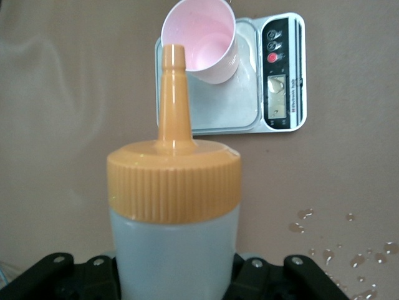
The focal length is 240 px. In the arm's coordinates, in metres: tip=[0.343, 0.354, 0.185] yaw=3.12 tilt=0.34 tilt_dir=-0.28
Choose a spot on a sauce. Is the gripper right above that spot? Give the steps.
Sauce: pixel (174, 206)
Where the gripper would land: (236, 188)
Error right in the picture: about 0.027 m (measured in the arm's xy plane; from this camera angle, the point appears left of the landing spot)
Error up in the picture: about 0.043 m (measured in the arm's xy plane; from this camera angle, the point appears below the landing spot)
Picture right, in the arm's axes = (cos(yaw), sin(yaw)) = (cos(3.12), sin(3.12)) = (-1.000, 0.022)
Picture up, in the arm's axes = (-sin(yaw), cos(yaw)) = (-0.022, -1.000)
Move = error right * picture right + error up * picture up = 0.027 * (-1.000, 0.022) + 0.043 * (-0.022, -1.000) = (-0.028, -0.042) m
Goal = tip + move = (0.343, 0.354) + (-0.028, -0.042) = (0.315, 0.312) m
Distance to move = sqrt((-0.028)^2 + (-0.042)^2) = 0.050 m
Lined up (within 0.02 m)? 0.050 >= 0.02, so no
